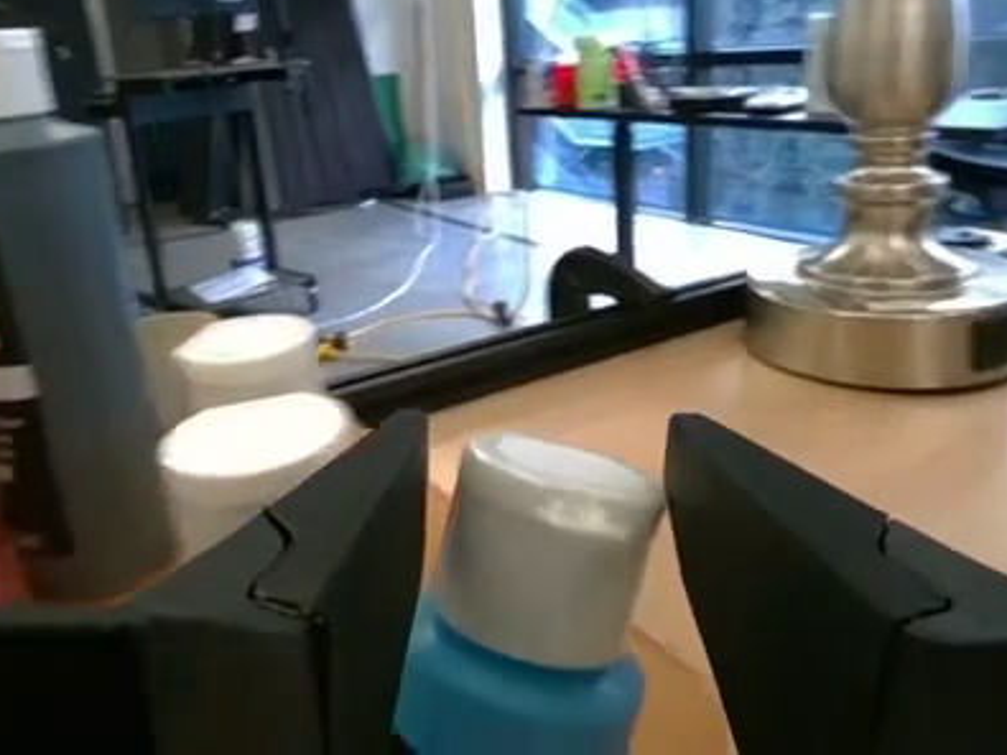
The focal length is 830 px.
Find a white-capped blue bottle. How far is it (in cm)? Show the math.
Pixel: (521, 687)
Edges: (435, 588), (628, 624)
Size in pixels = sqrt((628 - 435)**2 + (624 - 588)**2) = 196 px
Actual size ~ 2.4 cm
Distance from the camera = focal length * actual size / size in pixels = 830 * 2.4 / 196 = 10.2 cm
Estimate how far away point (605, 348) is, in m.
0.403
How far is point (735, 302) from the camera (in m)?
0.439
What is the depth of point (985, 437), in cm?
30.4
